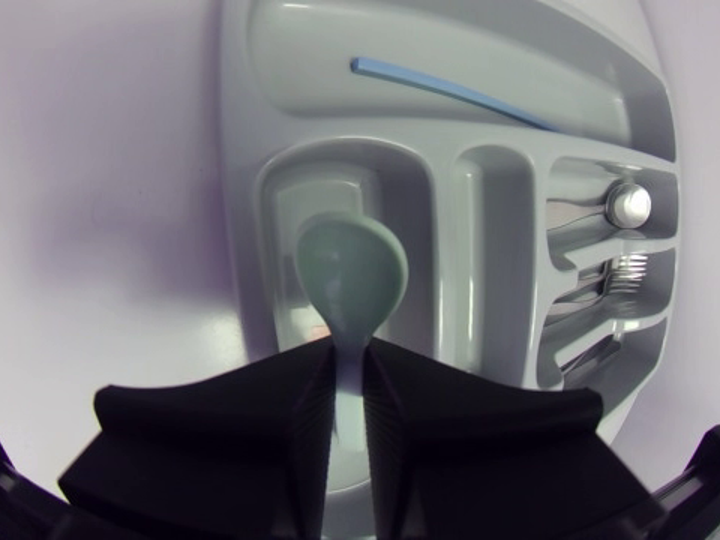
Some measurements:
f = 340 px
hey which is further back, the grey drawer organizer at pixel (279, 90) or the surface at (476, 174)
the surface at (476, 174)
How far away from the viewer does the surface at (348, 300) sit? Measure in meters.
0.098 meters
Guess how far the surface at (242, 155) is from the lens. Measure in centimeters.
9.4 centimeters
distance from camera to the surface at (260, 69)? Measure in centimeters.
11.6 centimeters
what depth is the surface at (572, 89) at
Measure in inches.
7.6 inches
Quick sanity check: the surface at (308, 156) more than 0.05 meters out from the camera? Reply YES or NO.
YES
